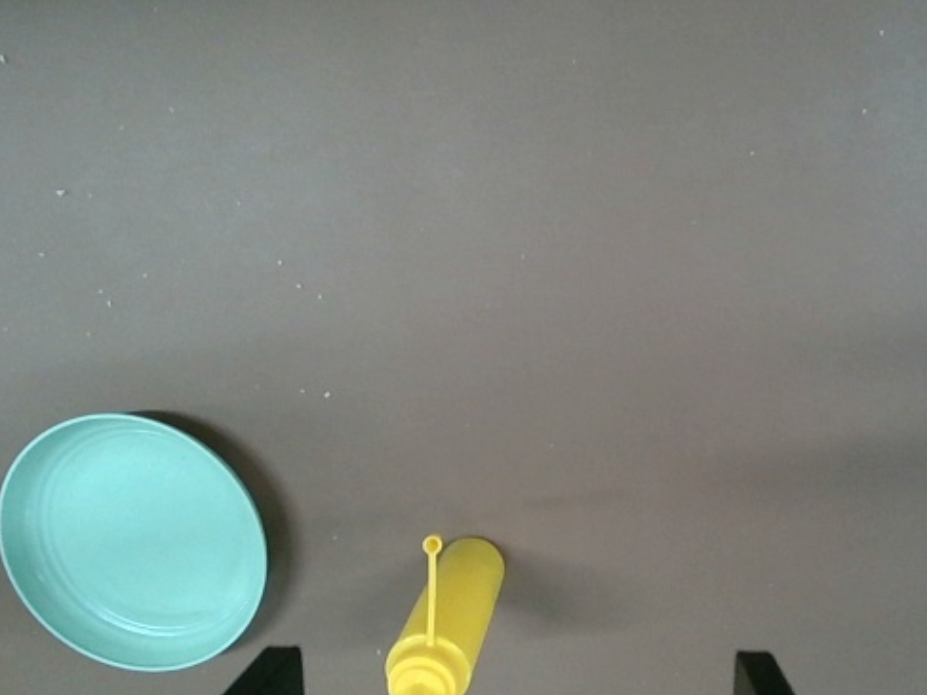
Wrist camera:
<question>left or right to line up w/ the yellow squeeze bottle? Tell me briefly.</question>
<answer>Going by the photo, left.</answer>
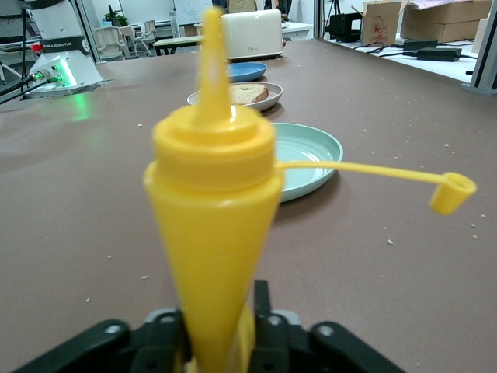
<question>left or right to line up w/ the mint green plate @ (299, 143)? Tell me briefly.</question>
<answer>Going by the photo, right.</answer>
